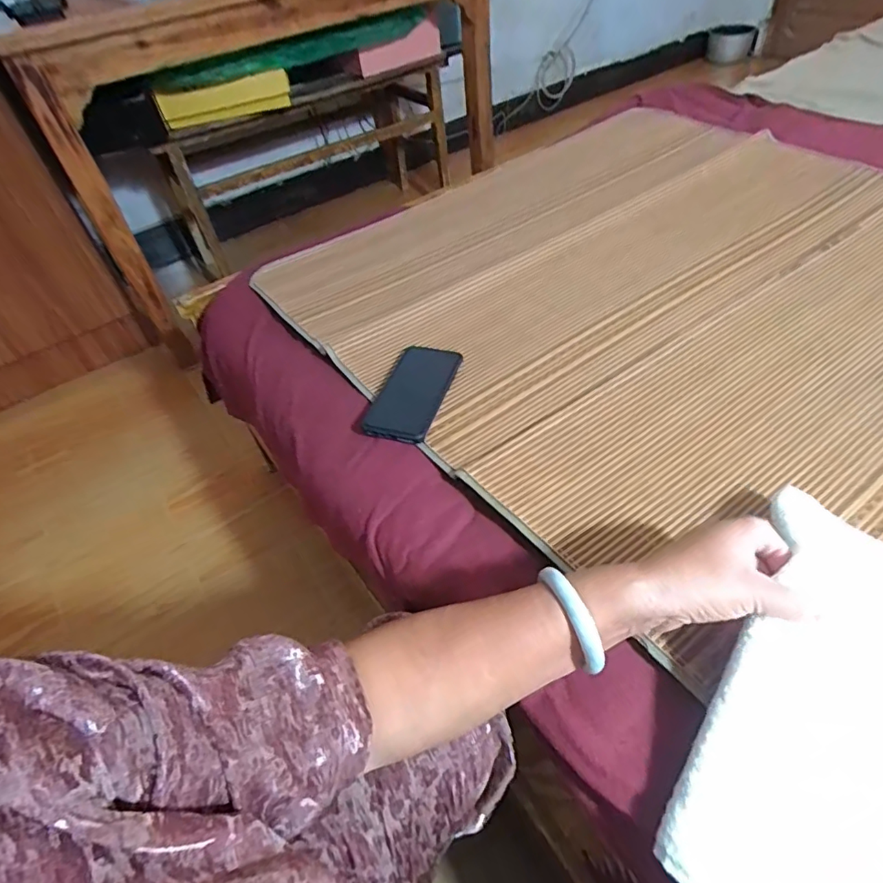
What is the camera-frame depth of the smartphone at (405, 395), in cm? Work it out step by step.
Edge pixels: (432, 348), (387, 439)
Actual size across the view ≈ 12.5 cm
Size in pixels = √((432 - 387)² + (439 - 348)²) = 102 px
Focal length ≈ 530 px
Distance = focal length · actual size / size in pixels = 530 · 12.5 / 102 = 65.0 cm
